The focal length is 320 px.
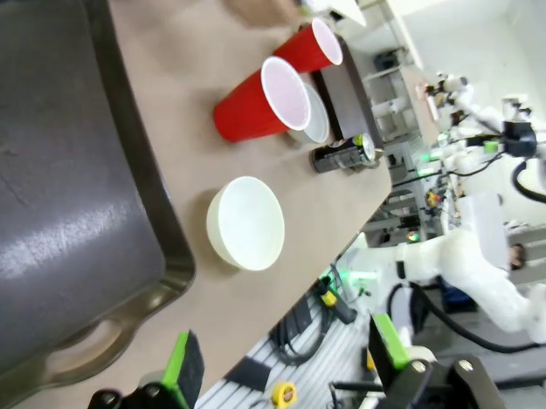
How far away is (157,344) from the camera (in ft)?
0.95

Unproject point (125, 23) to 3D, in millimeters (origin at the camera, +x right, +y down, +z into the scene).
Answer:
(-182, -224, 318)

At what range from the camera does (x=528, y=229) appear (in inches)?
127.40

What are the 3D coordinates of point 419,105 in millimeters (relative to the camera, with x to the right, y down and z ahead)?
(1053, -710, 2038)

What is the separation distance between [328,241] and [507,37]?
14.146 ft

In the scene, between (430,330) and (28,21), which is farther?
(430,330)

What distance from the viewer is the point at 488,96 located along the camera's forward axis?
3284 millimetres

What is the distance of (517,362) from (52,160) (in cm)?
380.6

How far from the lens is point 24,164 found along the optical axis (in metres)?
0.21

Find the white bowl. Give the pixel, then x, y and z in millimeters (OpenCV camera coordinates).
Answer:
(246,222), at (-31, 22, 376)

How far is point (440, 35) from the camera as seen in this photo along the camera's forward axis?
10.977 feet

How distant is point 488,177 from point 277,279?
13.144ft

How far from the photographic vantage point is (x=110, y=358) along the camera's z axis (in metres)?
0.22

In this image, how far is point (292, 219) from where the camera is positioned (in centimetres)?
51.7

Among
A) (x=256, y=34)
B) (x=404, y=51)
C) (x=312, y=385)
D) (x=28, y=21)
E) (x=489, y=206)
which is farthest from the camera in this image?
(x=404, y=51)

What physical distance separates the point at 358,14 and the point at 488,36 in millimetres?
3173

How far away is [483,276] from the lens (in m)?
0.66

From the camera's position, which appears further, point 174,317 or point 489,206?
point 489,206
